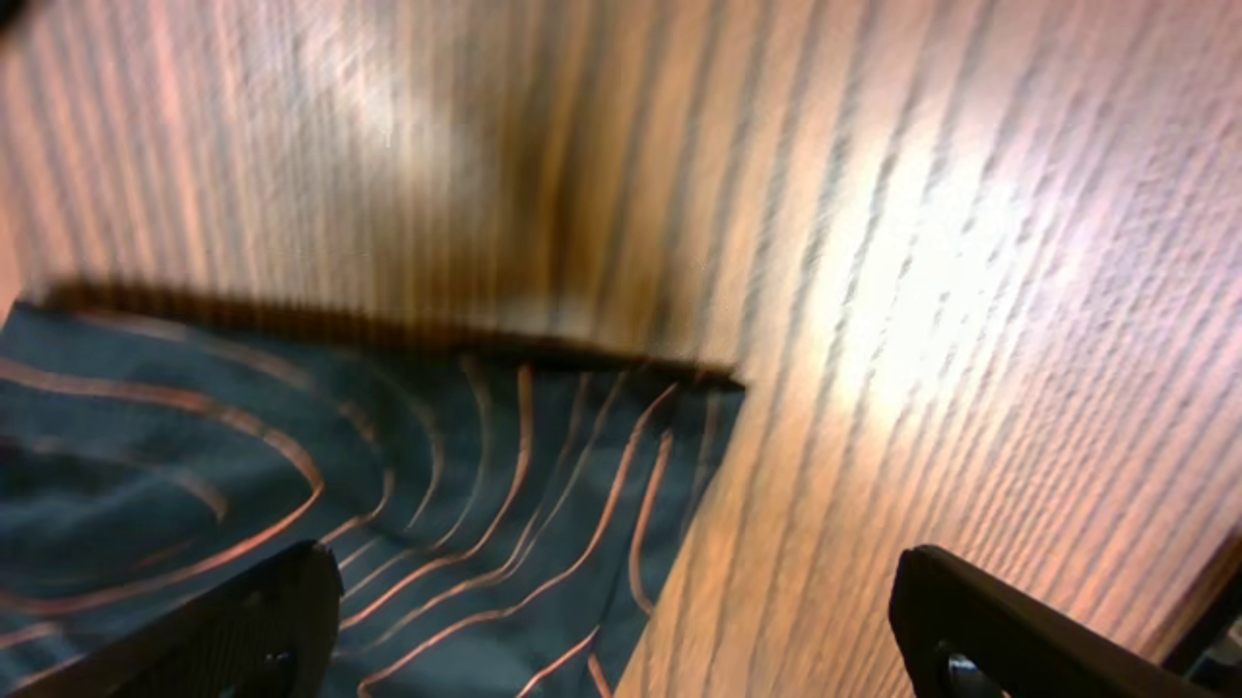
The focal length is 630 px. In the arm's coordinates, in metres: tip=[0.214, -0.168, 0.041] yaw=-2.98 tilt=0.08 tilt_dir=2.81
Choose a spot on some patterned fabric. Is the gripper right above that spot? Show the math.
Patterned fabric: at (493, 475)
Going straight down, the gripper lands at: (599, 409)
Error right in the picture ≈ -0.024 m
Error up in the picture ≈ -0.018 m
Picture right, in the arm's axes = (cos(yaw), sin(yaw)) = (cos(-2.98), sin(-2.98)) = (-0.987, -0.161)
Picture up, in the arm's axes = (-sin(yaw), cos(yaw)) = (0.161, -0.987)
Move = error right × picture right + error up × picture up = -0.024 × (-0.987, -0.161) + (-0.018) × (0.161, -0.987) = (0.021, 0.022) m
Target = tip + move = (0.214, -0.168) + (0.021, 0.022) = (0.235, -0.146) m
Distance to move = √(0.021² + 0.022²) = 0.030 m
Lined up (within 0.02 m)? 0.030 ≥ 0.02, so no
